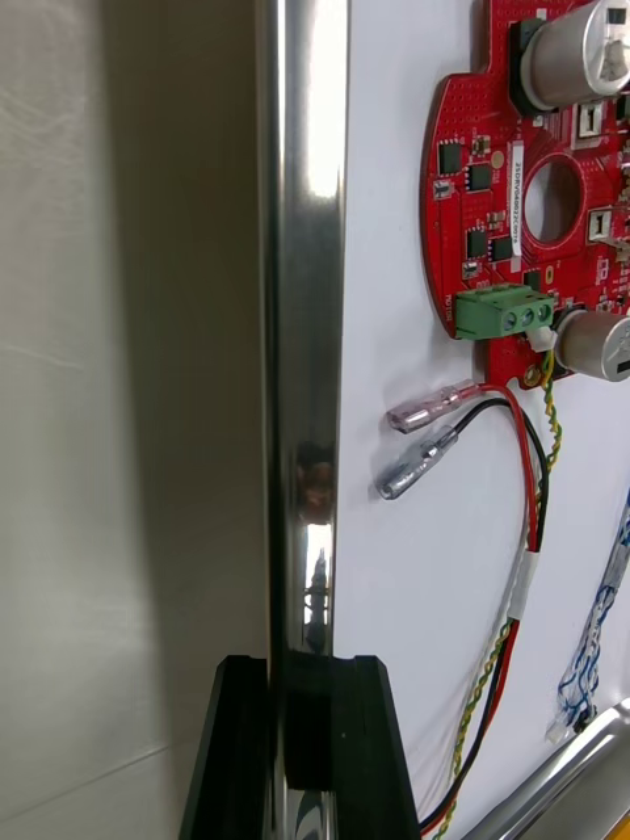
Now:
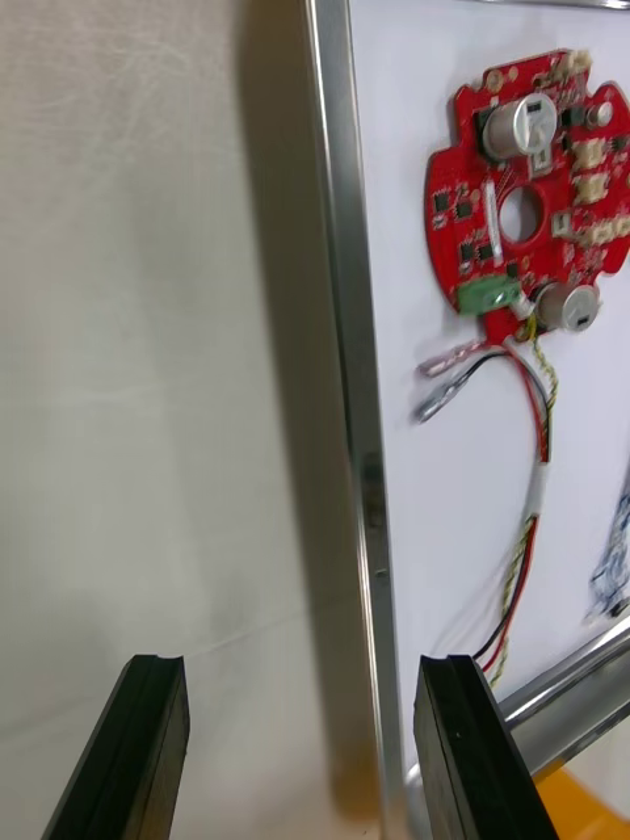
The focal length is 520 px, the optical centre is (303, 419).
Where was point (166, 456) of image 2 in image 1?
[343, 442]
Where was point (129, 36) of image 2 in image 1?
out of view
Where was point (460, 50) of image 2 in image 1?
out of view
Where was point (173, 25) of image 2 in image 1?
out of view
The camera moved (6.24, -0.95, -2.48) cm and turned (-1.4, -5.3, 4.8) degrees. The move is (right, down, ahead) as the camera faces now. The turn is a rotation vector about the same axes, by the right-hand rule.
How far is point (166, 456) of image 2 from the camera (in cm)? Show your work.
In image 1: (343, 442)
Lens distortion: small
With the camera's turn undone = (343, 442) rotated by (1.4, 5.3, -4.8) degrees = (393, 424)
Parallax in x = 393 − 166 = 227 px
Pixels from centre = 393 − 303 = 90 px
Depth = (focal length × move right − pixels from centre × move ahead) ÷ parallax = (520 × 6.24 − 90 × (-2.48)) ÷ 227 = (3244.8 − (-223.2)) ÷ 227 = 3468 ÷ 227 = 15.3 cm
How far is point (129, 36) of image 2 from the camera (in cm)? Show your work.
In image 1: out of view, so can't triangulate
Depth by eye ≈ 12.2 cm
